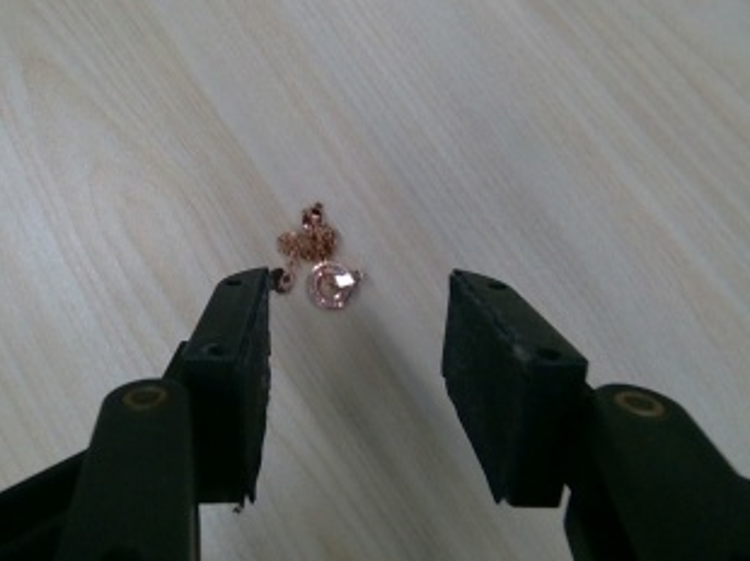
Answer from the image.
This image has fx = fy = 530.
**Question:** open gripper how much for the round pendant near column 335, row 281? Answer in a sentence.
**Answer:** A grasp on the round pendant near column 335, row 281 requires a jaw opening of about 12mm.

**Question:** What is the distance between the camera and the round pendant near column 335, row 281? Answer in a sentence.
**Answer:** The round pendant near column 335, row 281 has a depth from the camera of 142mm.

